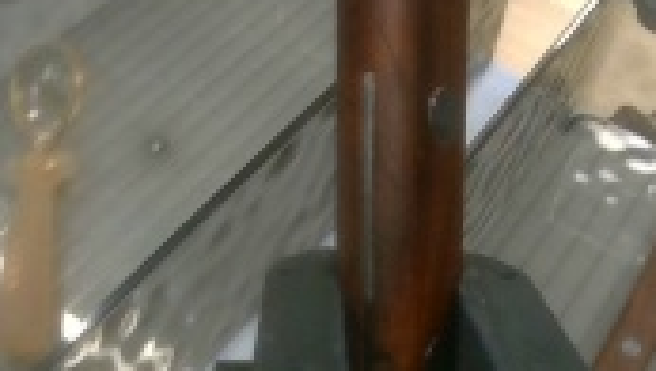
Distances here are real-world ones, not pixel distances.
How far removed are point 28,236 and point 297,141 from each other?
0.374ft

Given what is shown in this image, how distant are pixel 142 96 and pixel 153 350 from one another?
14.0 centimetres

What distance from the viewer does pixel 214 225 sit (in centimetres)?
21.3

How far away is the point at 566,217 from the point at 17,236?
7.80 inches

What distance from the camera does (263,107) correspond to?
331 millimetres

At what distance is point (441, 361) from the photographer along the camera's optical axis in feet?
0.292

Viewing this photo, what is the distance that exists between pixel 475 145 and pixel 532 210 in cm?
9.5

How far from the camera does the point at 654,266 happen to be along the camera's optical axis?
28.8cm

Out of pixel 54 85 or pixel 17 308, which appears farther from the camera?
pixel 54 85

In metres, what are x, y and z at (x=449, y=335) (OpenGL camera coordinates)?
(0.013, -0.016, -0.089)

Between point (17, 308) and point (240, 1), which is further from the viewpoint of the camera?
point (240, 1)

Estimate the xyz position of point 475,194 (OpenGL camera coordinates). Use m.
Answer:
(0.044, -0.003, -0.245)

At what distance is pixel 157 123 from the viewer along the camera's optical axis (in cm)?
32.4

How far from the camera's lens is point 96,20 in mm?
356

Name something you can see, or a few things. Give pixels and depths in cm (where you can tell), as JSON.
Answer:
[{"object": "handle", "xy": [403, 92]}, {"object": "spoon", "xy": [32, 217], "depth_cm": 28.9}]

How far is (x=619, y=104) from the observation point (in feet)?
1.069

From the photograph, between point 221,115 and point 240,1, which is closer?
point 221,115

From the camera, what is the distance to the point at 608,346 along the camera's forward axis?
27.0cm
